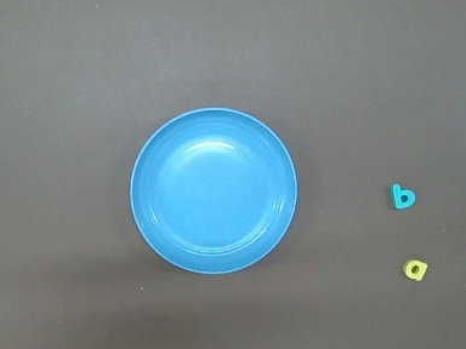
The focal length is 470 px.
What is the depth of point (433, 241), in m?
0.591
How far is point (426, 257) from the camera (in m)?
0.595
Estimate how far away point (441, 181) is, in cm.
57.8
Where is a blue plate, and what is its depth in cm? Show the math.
Location: (212, 181)
Edges: (130, 190), (296, 190)
Span in pixels = 296 - 130 = 166 px
Physical span ≈ 19.6 cm
Depth = focal length * physical span / span in pixels = 470 * 19.6 / 166 = 55.5 cm
